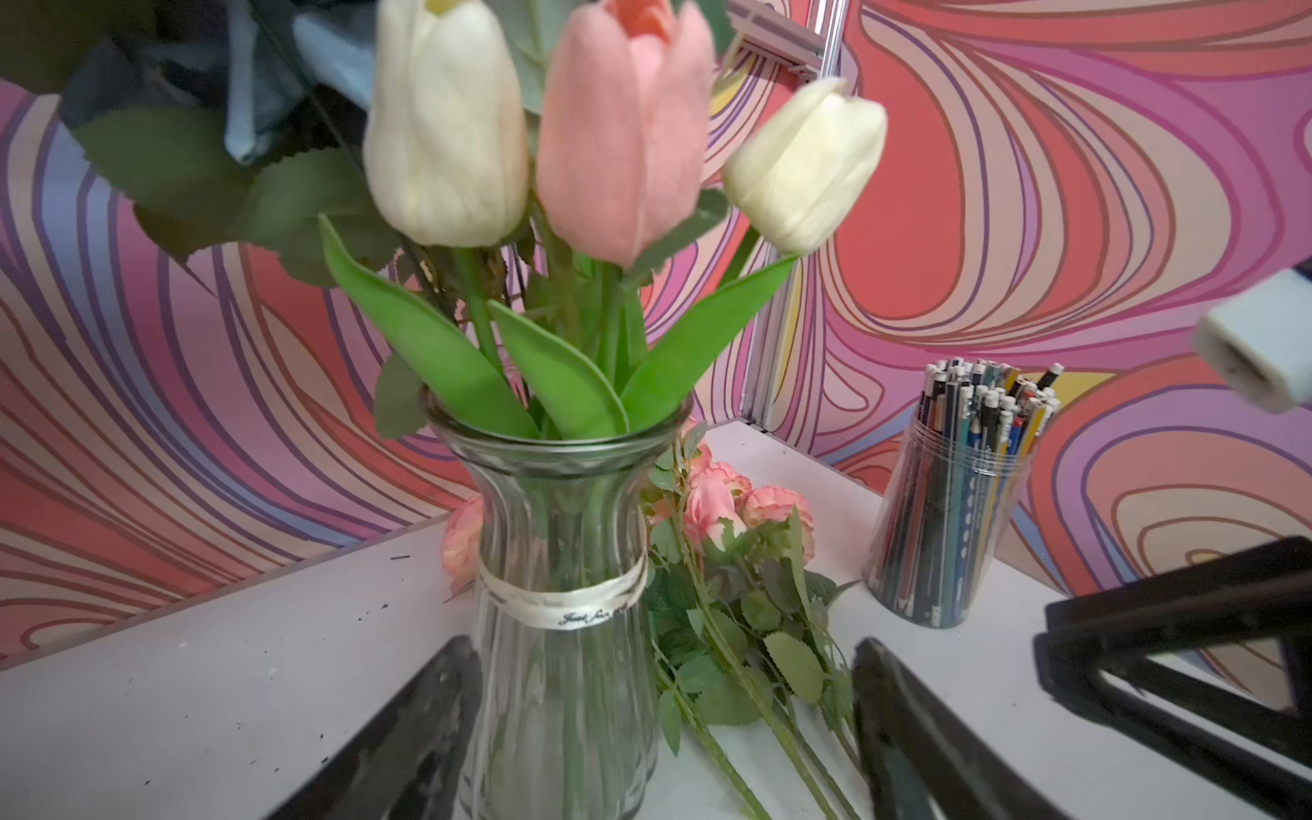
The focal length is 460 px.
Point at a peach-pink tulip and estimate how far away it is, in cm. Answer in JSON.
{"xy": [626, 104], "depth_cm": 7.6}
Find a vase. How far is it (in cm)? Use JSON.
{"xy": [562, 747], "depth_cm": 20.6}
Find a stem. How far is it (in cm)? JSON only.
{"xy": [467, 266], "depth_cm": 11.2}
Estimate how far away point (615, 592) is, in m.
0.18
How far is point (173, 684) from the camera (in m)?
0.28
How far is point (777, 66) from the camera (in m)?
0.55
